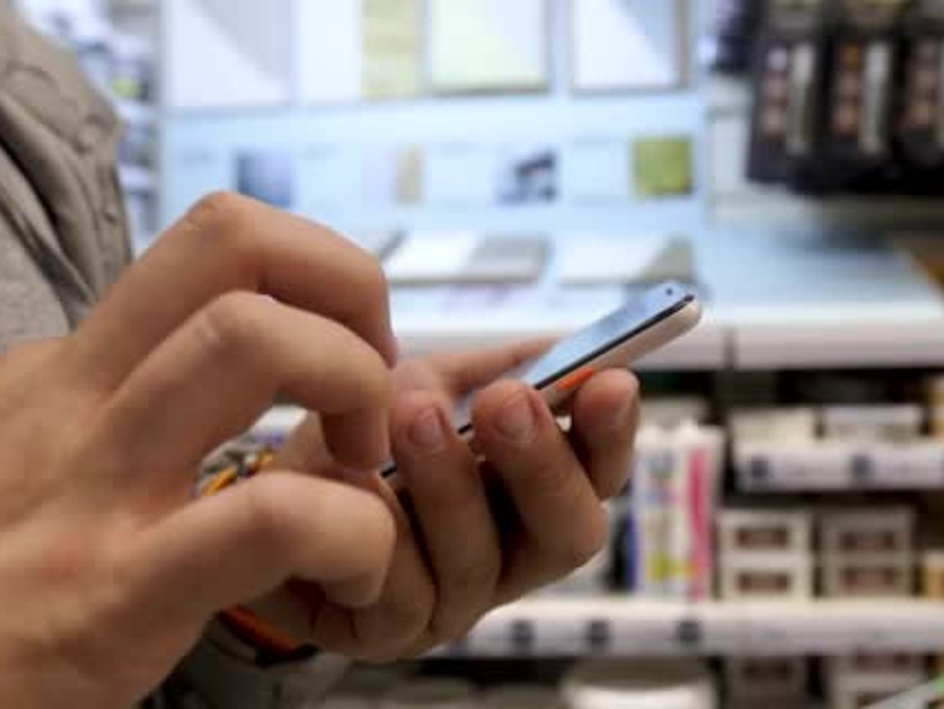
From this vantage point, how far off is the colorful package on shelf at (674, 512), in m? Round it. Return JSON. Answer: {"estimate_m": 2.1}
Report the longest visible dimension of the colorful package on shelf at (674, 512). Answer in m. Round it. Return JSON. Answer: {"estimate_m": 0.2}
